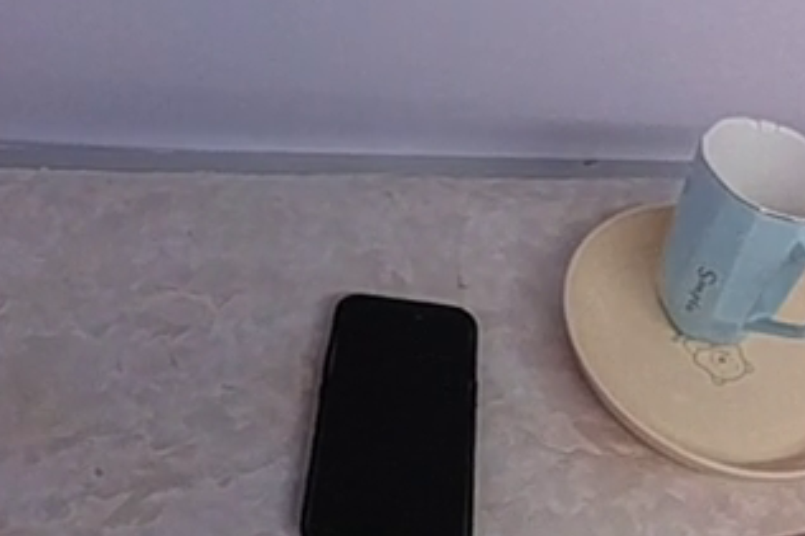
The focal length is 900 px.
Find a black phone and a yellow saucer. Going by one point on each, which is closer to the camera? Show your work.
Black phone: pixel (392, 450), depth ~ 40.1 cm
Yellow saucer: pixel (763, 407), depth ~ 45.6 cm
Comparison: 40.1 < 45.6
Closer to the camera: black phone
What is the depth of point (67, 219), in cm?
50.2
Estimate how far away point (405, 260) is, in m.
0.52
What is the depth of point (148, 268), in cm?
48.5
